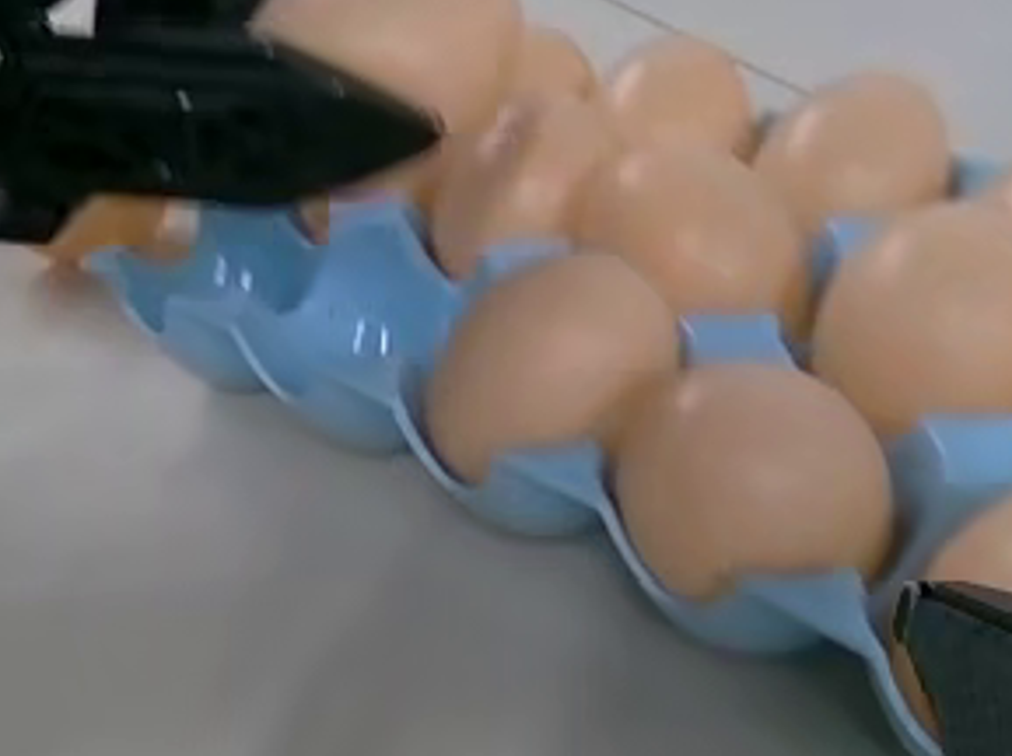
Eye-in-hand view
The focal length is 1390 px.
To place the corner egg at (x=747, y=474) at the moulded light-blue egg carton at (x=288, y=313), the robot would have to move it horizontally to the left in the image.
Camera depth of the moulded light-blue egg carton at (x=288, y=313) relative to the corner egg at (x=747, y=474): farther.
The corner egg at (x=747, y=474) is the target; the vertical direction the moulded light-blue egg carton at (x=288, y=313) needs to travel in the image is down.
